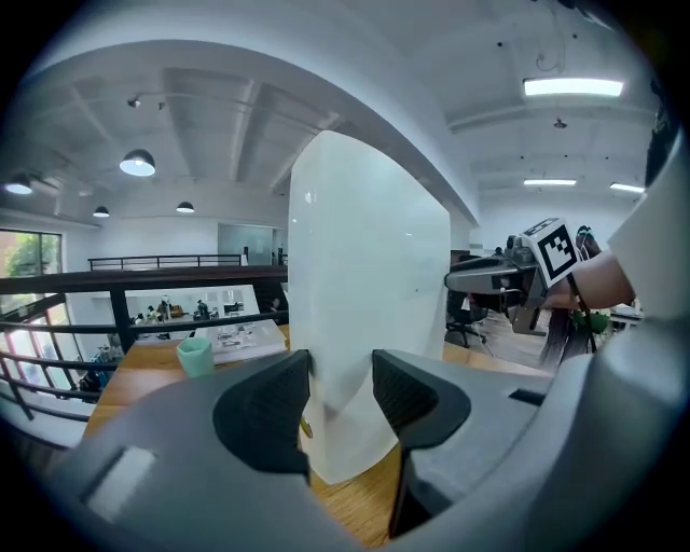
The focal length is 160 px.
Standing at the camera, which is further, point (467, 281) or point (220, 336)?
point (220, 336)

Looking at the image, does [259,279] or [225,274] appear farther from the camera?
[259,279]

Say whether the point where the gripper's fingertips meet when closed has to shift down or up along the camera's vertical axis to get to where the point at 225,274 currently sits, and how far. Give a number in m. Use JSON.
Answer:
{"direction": "up", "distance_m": 0.050}

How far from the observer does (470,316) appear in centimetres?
170.2

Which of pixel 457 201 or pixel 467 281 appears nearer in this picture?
pixel 467 281

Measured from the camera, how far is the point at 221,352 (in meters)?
0.35

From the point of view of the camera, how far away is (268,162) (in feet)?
13.29

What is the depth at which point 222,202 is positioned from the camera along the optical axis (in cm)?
499.9

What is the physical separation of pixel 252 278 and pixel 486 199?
619.6 cm

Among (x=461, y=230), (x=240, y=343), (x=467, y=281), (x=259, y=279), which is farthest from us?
(x=461, y=230)

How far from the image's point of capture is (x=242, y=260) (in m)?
5.74

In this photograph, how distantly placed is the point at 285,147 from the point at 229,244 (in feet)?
14.64

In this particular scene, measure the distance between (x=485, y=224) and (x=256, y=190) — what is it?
27.167 feet

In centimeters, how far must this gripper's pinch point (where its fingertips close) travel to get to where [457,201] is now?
351.5

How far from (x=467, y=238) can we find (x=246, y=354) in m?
6.14

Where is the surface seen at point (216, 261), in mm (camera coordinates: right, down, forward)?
(-4971, -477, 5484)

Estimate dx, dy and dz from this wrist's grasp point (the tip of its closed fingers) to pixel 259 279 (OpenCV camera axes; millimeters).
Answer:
(-382, -25, 579)

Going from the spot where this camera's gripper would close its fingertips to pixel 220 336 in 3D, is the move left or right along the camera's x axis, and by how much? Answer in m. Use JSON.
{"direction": "left", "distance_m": 0.375}

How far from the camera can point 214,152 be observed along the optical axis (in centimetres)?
304.7

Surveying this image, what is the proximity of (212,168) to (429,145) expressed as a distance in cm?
585.6

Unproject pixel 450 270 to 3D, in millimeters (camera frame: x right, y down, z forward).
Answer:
(180, -6, 242)

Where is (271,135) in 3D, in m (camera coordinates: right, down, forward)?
(-1.640, -3.205, 2.910)

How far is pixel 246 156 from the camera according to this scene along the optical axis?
360.5 centimetres

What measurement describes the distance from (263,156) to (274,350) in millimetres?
5242

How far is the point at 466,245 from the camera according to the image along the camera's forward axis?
455.5 centimetres

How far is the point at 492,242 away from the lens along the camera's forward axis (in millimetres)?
3866

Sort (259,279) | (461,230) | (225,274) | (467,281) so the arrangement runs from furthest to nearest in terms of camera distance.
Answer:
(461,230), (259,279), (225,274), (467,281)
